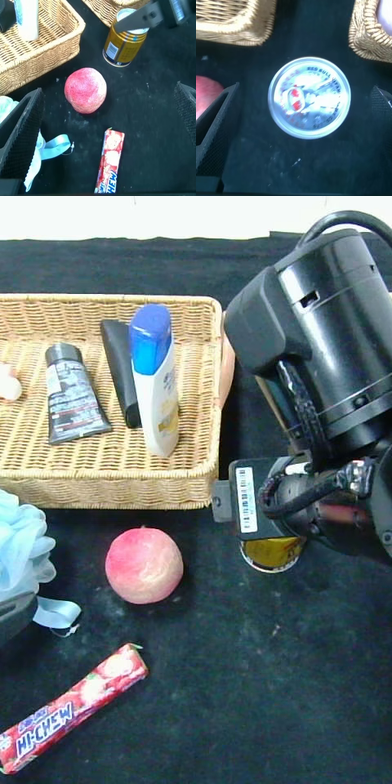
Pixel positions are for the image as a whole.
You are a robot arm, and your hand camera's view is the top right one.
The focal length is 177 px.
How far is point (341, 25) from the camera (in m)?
0.206
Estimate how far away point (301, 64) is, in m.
0.127
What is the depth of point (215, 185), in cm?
6.4
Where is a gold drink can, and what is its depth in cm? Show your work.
Pixel: (309, 98)
Endpoints: (268, 98), (350, 98)
Span in the image = 350 − 268 = 82 px
Actual span ≈ 6.0 cm
Depth = focal length × actual span / span in the image = 177 × 6.0 / 82 = 13.0 cm
